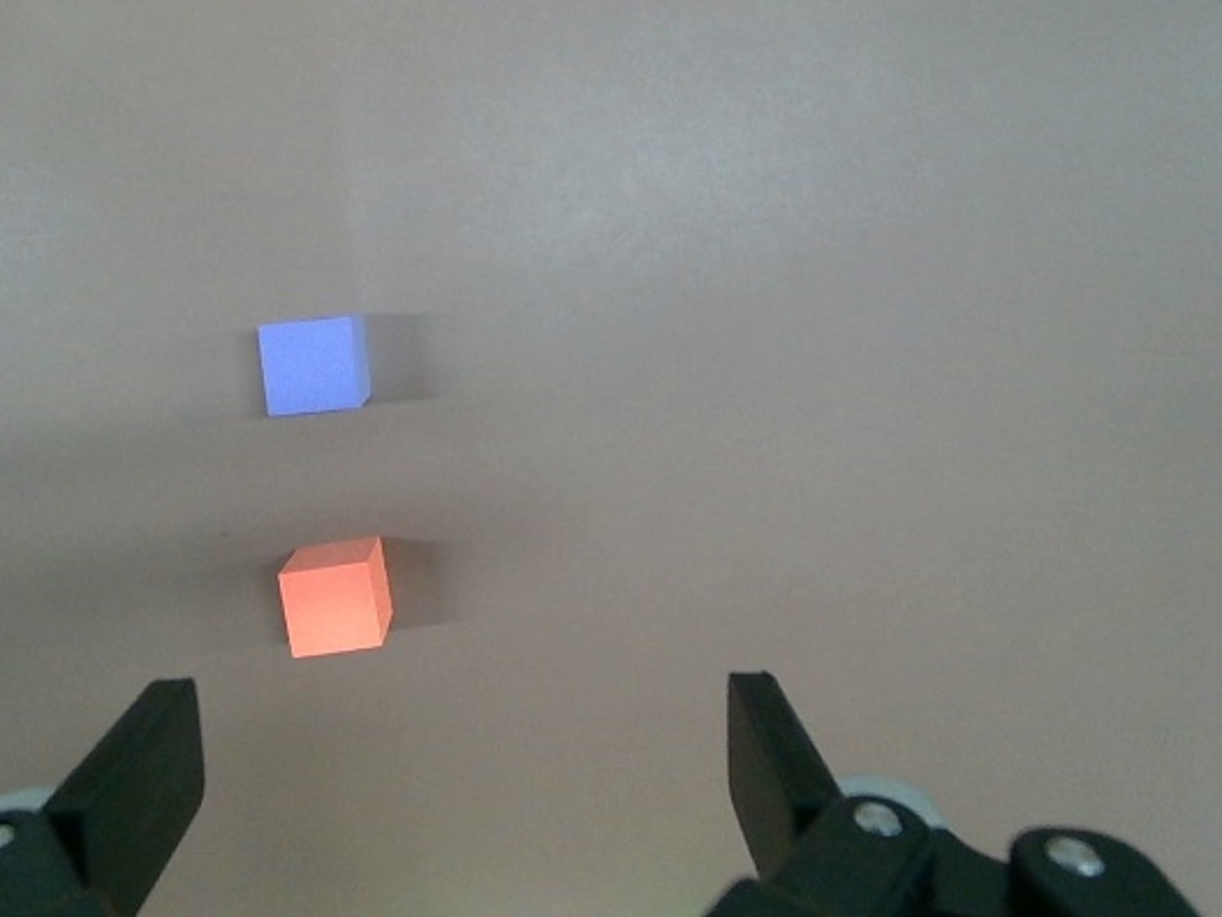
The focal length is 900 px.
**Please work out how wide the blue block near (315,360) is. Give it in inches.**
~2.6 inches

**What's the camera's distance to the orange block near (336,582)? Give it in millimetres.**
~601 millimetres

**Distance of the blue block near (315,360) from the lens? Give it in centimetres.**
~57.7 centimetres

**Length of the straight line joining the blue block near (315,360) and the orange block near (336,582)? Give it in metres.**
~0.151 metres

